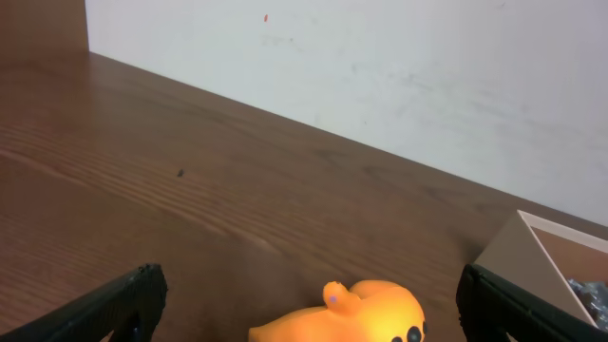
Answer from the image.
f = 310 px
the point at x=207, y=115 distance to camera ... 53.9 cm
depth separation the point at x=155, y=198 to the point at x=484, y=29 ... 14.4 cm
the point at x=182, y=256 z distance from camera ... 28.7 cm
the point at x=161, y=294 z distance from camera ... 9.6 cm
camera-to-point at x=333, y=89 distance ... 57.6 cm
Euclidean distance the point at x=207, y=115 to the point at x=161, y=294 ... 48.1 cm
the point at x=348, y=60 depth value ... 54.5 cm
